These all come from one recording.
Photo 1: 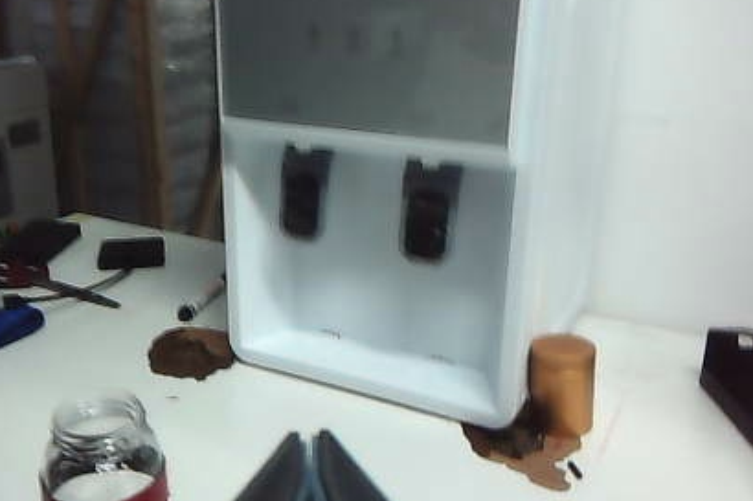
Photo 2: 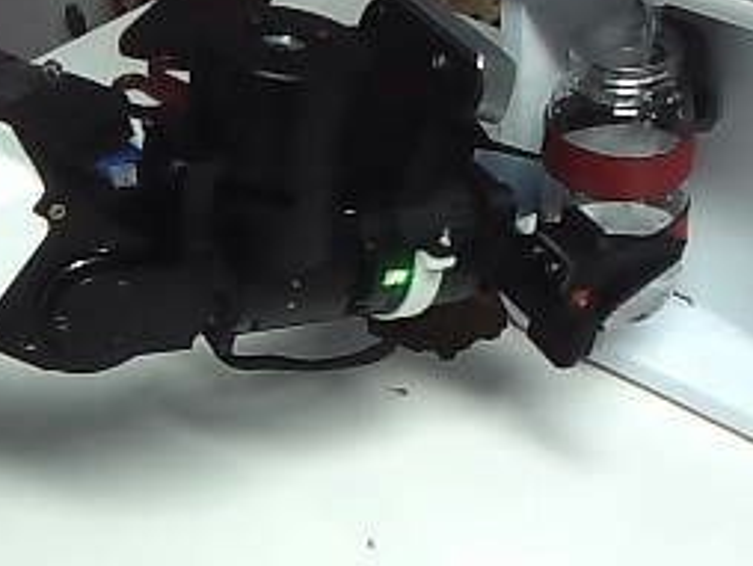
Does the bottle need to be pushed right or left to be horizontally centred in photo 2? left
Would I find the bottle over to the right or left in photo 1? left
